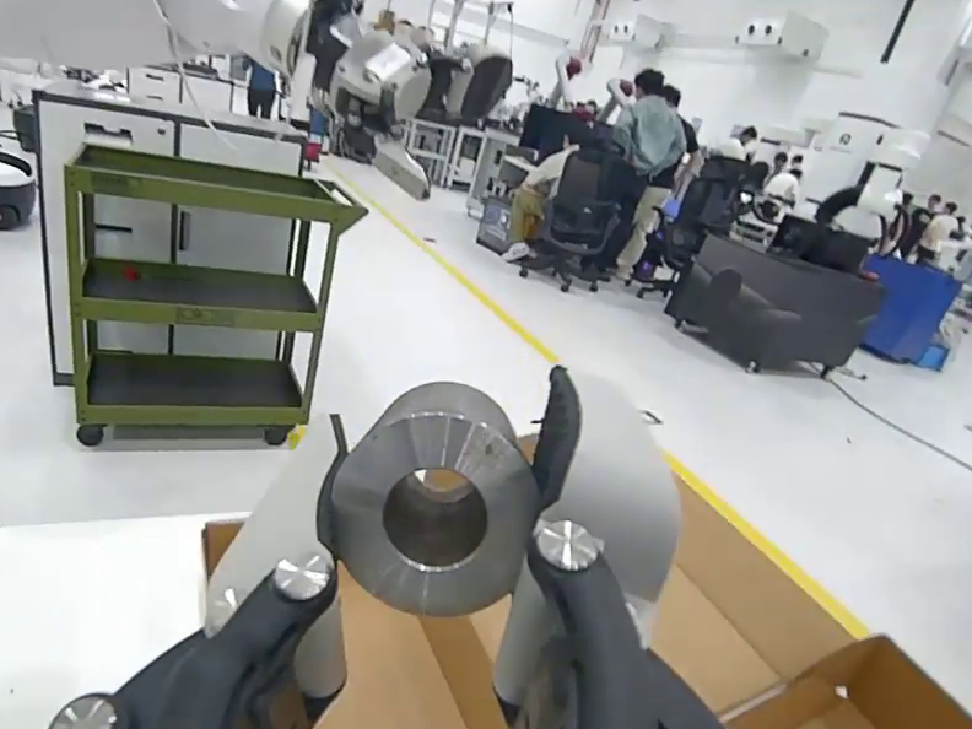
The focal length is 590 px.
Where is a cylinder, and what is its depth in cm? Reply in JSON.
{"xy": [452, 557], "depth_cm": 11.2}
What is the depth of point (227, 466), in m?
1.660
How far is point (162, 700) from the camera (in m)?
0.072
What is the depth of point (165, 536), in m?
0.626
